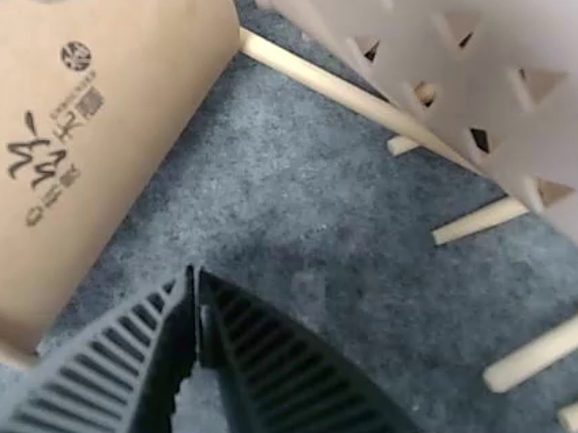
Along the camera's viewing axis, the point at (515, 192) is 145 millimetres out.
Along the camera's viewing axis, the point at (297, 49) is 168 millimetres out.
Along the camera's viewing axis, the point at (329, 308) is 153 millimetres out.
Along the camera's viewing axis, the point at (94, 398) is 86 millimetres out.
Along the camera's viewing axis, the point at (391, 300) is 154 millimetres out.
